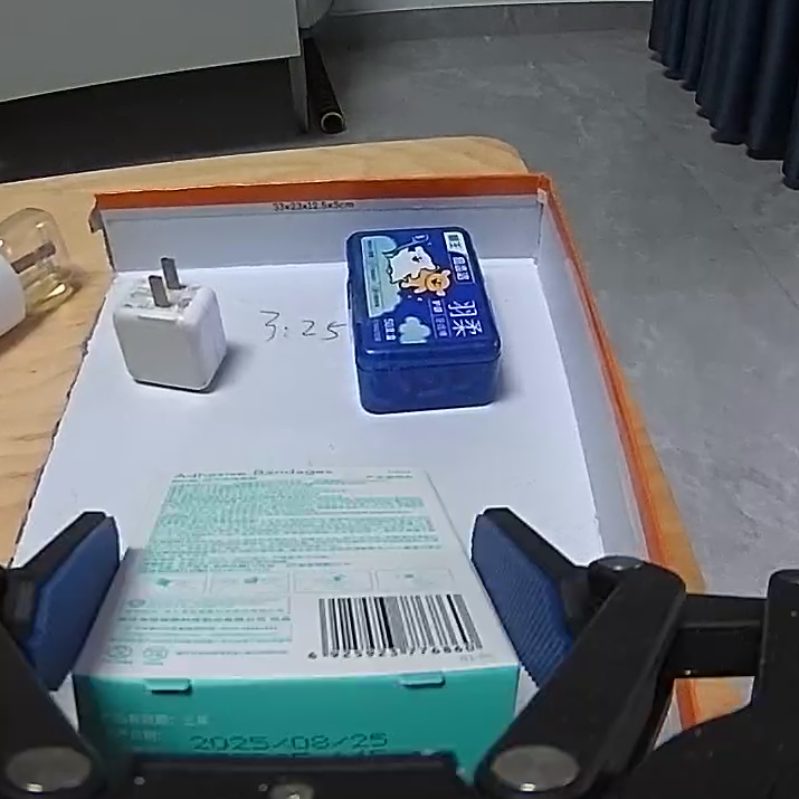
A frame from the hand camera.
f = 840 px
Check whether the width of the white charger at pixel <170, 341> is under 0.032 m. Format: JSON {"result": false}
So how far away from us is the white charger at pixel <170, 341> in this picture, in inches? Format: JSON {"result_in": 14.0}
